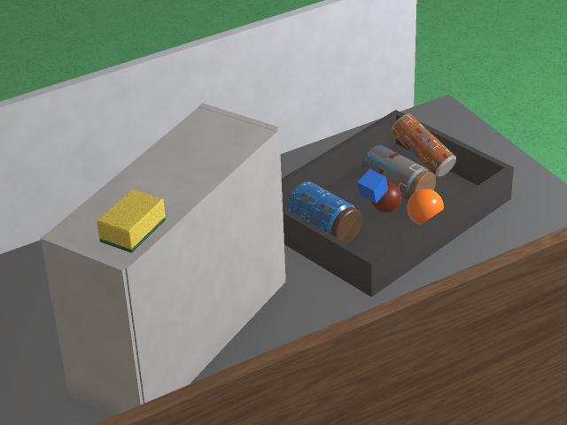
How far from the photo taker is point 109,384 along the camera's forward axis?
216.0 centimetres

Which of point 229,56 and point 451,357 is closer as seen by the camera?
point 451,357

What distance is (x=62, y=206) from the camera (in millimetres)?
2754

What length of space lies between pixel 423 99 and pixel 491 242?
178.3 cm

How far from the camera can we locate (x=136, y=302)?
203.2cm

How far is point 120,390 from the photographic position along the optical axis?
215.1 cm

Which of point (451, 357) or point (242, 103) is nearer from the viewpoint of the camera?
point (451, 357)

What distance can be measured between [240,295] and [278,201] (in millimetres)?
174

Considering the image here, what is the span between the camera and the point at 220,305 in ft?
7.435

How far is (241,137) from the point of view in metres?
2.243

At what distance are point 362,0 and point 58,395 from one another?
1121 mm

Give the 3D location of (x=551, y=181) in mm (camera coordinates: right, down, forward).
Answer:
(528, -62, 2676)

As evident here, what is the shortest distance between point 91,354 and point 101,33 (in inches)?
105.73

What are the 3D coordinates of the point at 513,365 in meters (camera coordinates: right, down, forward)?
(0.290, 0.193, 1.715)

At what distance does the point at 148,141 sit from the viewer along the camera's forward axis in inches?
109.43

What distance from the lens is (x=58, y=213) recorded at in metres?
2.759

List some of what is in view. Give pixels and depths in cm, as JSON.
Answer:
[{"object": "sponge", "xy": [131, 220], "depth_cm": 200.5}]
